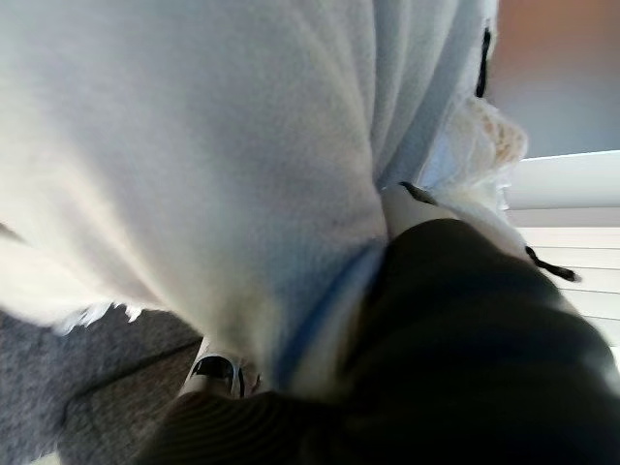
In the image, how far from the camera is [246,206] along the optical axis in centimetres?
6.1

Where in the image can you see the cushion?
[174,146]
